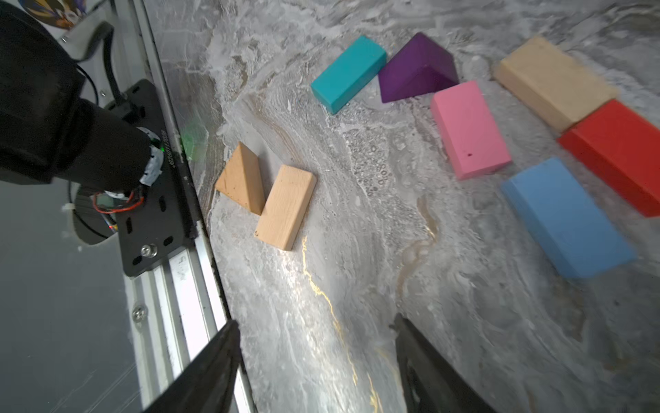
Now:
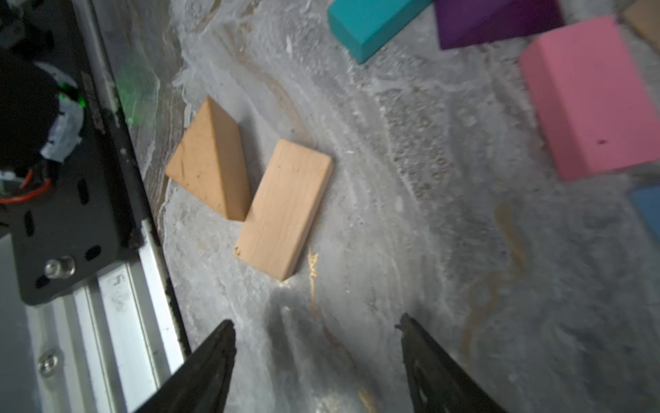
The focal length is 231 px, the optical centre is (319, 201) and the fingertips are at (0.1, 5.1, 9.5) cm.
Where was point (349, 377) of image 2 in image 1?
[327, 313]
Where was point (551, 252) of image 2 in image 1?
[453, 226]
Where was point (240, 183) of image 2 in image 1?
[258, 192]
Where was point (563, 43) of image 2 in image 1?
[448, 96]
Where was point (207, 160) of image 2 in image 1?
[239, 178]
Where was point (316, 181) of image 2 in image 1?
[303, 188]
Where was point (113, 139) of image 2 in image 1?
[179, 170]
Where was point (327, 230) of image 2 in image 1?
[313, 220]
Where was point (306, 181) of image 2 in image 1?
[297, 188]
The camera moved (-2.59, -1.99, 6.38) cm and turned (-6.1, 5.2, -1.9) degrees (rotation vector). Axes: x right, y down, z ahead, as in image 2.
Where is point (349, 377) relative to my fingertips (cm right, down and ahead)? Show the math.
In image 1: (327, 313)
Lens distortion: small
With the camera's turn undone = (327, 313) rotated by (6.1, -5.2, 1.9) degrees = (303, 284)
Parallax in y = 284 − 377 = -93 px
Pixels from centre = 284 − 201 = 83 px
Depth = (focal length × move down − pixels from centre × move ahead) / parallax = (231 × (-1.99) − 83 × 6.38) / (-93) = (-459.69 − 529.54) / (-93) = -989.23 / (-93) = 10.6 cm
Right of the camera ≈ 1.4 cm
Down from the camera ≈ 7.5 cm
Offset = (right, down, depth) − fingertips = (1.4, 7.5, 10.6) − (0.1, 5.1, 9.5) = (1.3, 2.4, 1.1) cm
If I closed now, would that point be between the fingertips? no
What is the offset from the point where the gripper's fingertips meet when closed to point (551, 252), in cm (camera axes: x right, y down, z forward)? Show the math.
In image 1: (453, 226)
Lens distortion: small
With the camera's turn undone = (453, 226) rotated by (6.1, -5.2, 1.9) degrees = (425, 205)
Parallax in x = 425 − 551 = -126 px
Pixels from centre = 425 − 319 = 106 px
Depth = (focal length × move right − pixels from centre × move ahead) / parallax = (231 × (-2.59) − 106 × 6.38) / (-126) = (-598.29 − 676.28) / (-126) = -1274.57 / (-126) = 10.1 cm
Right of the camera = (x − centre x) × depth / focal length = (551 − 319) × 10.1 / 231 = 10.1 cm
Down from the camera = (y − centre y) × depth / focal length = (252 − 201) × 10.1 / 231 = 2.2 cm
Offset = (right, down, depth) − fingertips = (10.1, 2.2, 10.1) − (0.1, 5.1, 9.5) = (10.0, -2.9, 0.6) cm
If I closed now, would that point be between the fingertips? no
